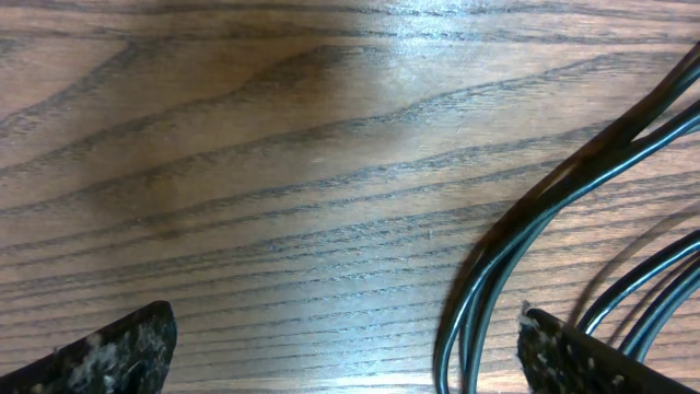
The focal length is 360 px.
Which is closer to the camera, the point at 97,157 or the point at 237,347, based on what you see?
the point at 97,157

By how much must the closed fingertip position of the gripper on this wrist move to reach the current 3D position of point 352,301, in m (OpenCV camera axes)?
(0.002, 0.002, 0.028)

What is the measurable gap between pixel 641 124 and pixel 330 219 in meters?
0.097

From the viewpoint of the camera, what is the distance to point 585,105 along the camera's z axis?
10.2 centimetres

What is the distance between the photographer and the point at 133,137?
98 millimetres

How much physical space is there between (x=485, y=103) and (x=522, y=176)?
2.7cm

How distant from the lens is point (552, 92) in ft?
0.329

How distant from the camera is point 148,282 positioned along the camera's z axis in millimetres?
116

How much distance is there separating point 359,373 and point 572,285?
0.086m

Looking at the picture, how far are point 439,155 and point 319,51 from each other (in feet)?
0.147

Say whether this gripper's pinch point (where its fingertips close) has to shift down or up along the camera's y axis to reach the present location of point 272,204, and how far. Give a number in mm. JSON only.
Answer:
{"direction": "up", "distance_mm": 32}

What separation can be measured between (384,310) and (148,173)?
0.088m

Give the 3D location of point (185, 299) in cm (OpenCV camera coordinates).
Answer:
(-5.6, 3.4, 12.0)

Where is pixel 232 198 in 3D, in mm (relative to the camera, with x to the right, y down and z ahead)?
(-36, 0, 107)

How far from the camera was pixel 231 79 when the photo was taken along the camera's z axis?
9.4 centimetres

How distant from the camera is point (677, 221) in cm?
11.9

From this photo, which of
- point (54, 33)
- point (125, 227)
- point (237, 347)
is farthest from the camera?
point (237, 347)

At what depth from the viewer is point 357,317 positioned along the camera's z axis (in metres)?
0.127

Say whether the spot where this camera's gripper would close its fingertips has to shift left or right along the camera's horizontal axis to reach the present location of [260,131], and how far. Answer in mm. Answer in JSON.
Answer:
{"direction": "left", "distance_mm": 24}

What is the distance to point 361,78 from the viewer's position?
0.096 metres

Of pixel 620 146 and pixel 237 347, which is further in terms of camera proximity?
pixel 237 347

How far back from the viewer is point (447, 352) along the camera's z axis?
13.3 centimetres

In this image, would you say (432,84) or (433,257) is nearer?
(432,84)

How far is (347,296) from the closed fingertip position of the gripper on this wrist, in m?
0.028

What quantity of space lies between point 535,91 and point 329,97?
0.191ft

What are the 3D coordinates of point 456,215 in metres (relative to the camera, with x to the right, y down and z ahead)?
(0.034, 0.005, 0.113)

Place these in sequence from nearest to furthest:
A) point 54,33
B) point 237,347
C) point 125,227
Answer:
point 54,33
point 125,227
point 237,347
